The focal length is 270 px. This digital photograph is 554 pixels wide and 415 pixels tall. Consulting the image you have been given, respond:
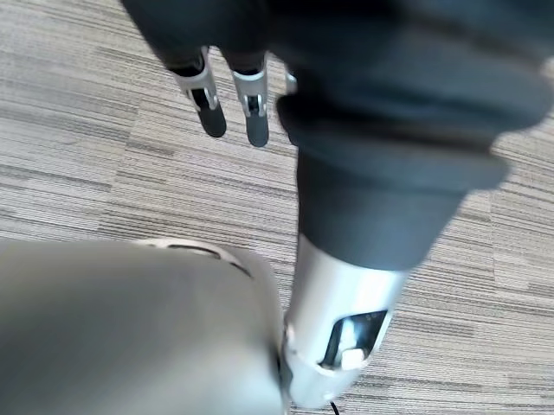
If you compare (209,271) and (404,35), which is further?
(209,271)

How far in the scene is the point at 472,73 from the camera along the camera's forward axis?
46 mm

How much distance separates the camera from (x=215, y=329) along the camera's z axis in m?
0.111

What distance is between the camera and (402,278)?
0.233ft

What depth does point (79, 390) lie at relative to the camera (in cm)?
8.9

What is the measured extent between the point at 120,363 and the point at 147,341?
0.43 inches

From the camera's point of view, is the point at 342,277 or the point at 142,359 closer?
the point at 342,277

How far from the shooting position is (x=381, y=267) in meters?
0.066

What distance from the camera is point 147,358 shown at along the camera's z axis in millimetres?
98

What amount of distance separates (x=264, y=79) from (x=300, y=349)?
0.125 metres

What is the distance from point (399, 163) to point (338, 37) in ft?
0.081

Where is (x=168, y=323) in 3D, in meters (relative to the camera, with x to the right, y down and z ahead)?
(-0.047, 0.041, 0.112)

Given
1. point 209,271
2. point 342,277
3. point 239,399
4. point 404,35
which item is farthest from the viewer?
point 209,271

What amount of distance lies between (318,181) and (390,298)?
0.125 ft

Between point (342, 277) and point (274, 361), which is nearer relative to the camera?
point (342, 277)

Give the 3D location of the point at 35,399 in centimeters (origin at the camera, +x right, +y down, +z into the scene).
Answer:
(-8.1, 5.8, 8.7)

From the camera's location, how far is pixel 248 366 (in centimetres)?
9.9

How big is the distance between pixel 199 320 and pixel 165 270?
1.34 inches

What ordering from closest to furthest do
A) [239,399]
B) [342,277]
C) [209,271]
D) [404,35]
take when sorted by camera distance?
[404,35] → [342,277] → [239,399] → [209,271]

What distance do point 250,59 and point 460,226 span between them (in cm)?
69.3

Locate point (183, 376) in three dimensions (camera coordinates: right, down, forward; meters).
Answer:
(-0.035, 0.053, 0.095)

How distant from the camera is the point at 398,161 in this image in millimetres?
52

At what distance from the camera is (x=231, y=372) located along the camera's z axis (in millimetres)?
98
